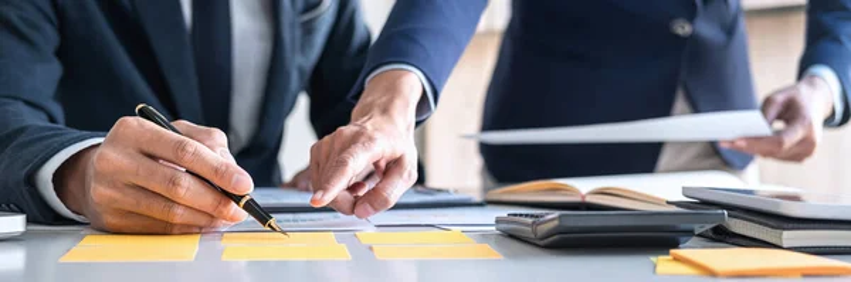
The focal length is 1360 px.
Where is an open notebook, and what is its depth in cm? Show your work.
Position in the image: (610, 190)
Opposite edges: (485, 199), (743, 184)
Span in the image = √((743 − 485)² + (199 − 184)²) = 258 px
Physical span ≈ 23.6 cm
Depth = focal length × physical span ÷ span in the image = 1360 × 23.6 ÷ 258 = 124.4 cm
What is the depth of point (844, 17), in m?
1.622
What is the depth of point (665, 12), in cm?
153.0
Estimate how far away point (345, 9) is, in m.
1.530
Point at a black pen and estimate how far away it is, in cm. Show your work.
Position in the image: (234, 197)
Opposite edges: (139, 105), (285, 234)
Span in the image = √((285 − 139)² + (234 − 105)²) = 195 px
Physical span ≈ 13.6 cm
Depth = focal length × physical span ÷ span in the image = 1360 × 13.6 ÷ 195 = 94.9 cm
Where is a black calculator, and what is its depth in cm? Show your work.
Position in the image: (607, 227)
Opposite edges: (497, 227), (724, 218)
Span in the image = √((724 − 497)² + (227 − 218)²) = 227 px
Physical span ≈ 14.6 cm
Depth = focal length × physical span ÷ span in the image = 1360 × 14.6 ÷ 227 = 87.5 cm
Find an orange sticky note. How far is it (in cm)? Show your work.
Position in the image: (129, 254)
Opposite edges: (60, 258), (196, 251)
Span in the image = √((196 − 60)² + (258 − 251)²) = 136 px
Physical span ≈ 8.6 cm
Depth = focal length × physical span ÷ span in the image = 1360 × 8.6 ÷ 136 = 86.0 cm
